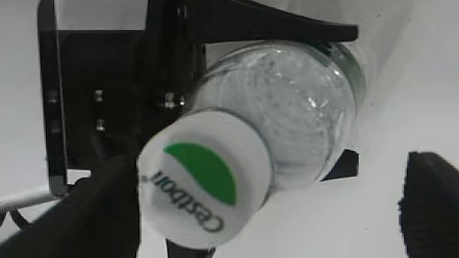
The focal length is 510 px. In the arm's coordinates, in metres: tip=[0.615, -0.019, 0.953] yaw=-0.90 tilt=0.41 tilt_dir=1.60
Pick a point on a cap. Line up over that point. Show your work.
Cap: at (202, 179)
Spot straight below the gripper: (304, 153)
Gap right in the image: about -0.014 m
Gap up in the image: about 0.005 m (measured in the arm's xy plane; from this camera angle, the point appears below the landing spot)
Image right, in the arm's axes = (cos(yaw), sin(yaw)) = (cos(-0.90), sin(-0.90)) = (0.622, -0.783)
Image up, in the arm's axes = (-sin(yaw), cos(yaw)) = (0.783, 0.622)
Move = gap right * image right + gap up * image up = -0.014 * (0.622, -0.783) + 0.005 * (0.783, 0.622) = (-0.005, 0.014) m
Goal = tip + move = (0.615, -0.019) + (-0.005, 0.014) = (0.610, -0.005) m
Length of the move = sqrt((-0.005)^2 + 0.014^2) = 0.015 m
Lined up to begin with (within 0.02 m)? 0.015 < 0.02, so yes
